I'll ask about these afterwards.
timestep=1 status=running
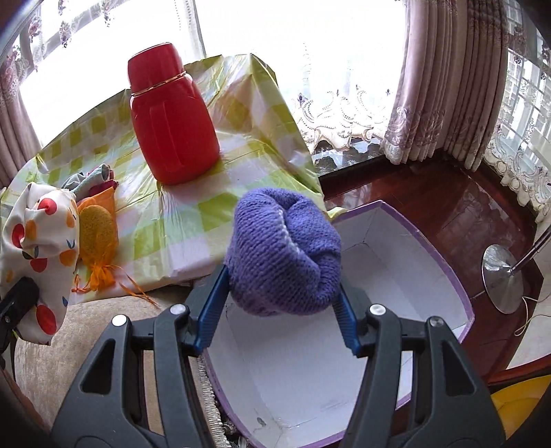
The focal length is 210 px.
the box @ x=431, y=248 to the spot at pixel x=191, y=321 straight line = 30.0 centimetres
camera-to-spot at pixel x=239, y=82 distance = 35.3 centimetres
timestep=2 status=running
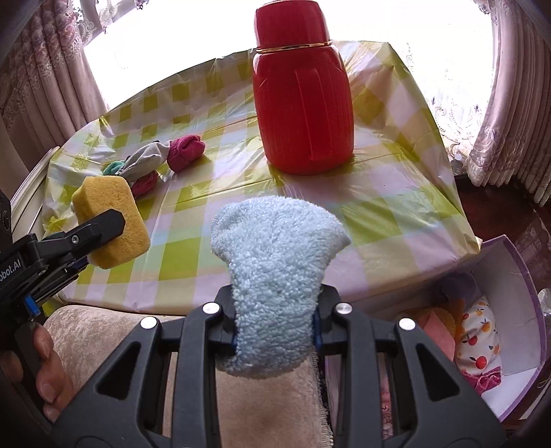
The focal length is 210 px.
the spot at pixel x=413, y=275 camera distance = 16.8 centimetres
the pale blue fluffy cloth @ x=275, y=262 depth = 8.6 centimetres
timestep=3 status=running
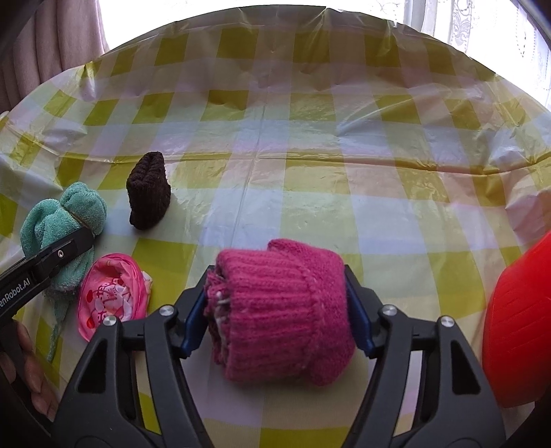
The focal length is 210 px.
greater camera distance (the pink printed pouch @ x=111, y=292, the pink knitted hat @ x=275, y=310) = The pink printed pouch
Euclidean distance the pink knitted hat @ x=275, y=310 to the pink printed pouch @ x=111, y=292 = 10.0 centimetres
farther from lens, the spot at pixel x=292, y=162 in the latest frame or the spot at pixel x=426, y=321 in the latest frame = The spot at pixel x=292, y=162 in the latest frame
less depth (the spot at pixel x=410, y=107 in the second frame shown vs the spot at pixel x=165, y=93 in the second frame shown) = The spot at pixel x=410, y=107 in the second frame shown
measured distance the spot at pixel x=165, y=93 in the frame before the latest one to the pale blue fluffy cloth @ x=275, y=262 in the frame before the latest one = 67.9 centimetres
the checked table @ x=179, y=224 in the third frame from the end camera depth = 27.0 centimetres
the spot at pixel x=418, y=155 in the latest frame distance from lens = 19.3 centimetres
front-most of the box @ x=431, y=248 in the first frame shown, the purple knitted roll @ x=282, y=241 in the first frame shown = The purple knitted roll
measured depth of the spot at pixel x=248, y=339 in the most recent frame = 6.3 centimetres
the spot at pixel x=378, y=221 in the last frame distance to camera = 15.0 centimetres
